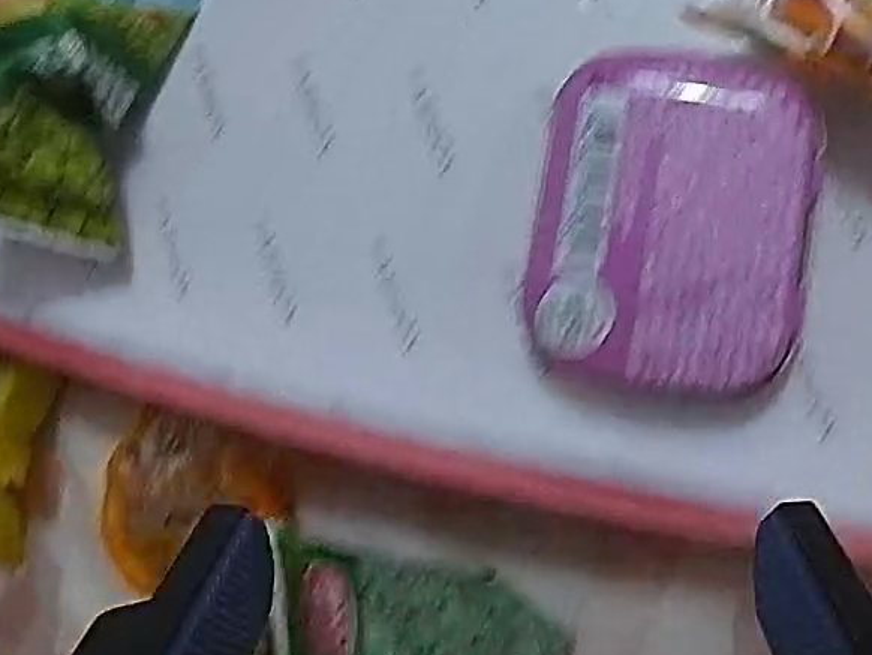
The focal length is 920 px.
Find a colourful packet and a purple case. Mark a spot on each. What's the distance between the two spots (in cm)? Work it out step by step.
Colourful packet: at (69, 54), depth ≈ 16.9 cm
Purple case: at (685, 162), depth ≈ 15.2 cm
Gap across the image ≈ 12.2 cm
Depth gap = 16.9 − 15.2 = 1.7 cm
Distance = √(gap across the image² + depth gap²) = √(12.2² + 1.7²) = 12.3 cm
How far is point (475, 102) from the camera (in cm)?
17.8
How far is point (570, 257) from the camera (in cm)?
15.5
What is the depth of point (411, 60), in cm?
18.2
